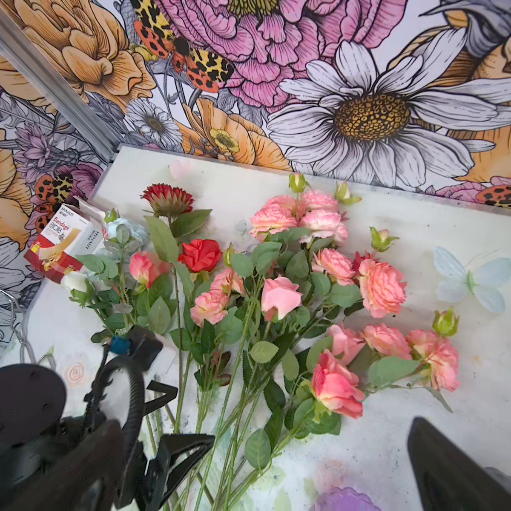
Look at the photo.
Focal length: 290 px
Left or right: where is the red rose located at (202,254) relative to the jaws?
Horizontally, the red rose located at (202,254) is offset from the gripper to the left.
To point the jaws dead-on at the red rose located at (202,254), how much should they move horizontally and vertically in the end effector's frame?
To line the gripper up with the red rose located at (202,254) in its own frame, it should move 11.1 centimetres to the left and 11.4 centimetres down.
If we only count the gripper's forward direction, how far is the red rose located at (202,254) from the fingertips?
Projected onto the approach axis, the distance from the fingertips to the red rose located at (202,254) comes to 38.5 centimetres.
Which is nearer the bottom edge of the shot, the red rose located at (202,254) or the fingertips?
The fingertips are nearer the bottom of the shot than the red rose located at (202,254).
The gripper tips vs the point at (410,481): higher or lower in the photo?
The gripper tips are higher in the photo.
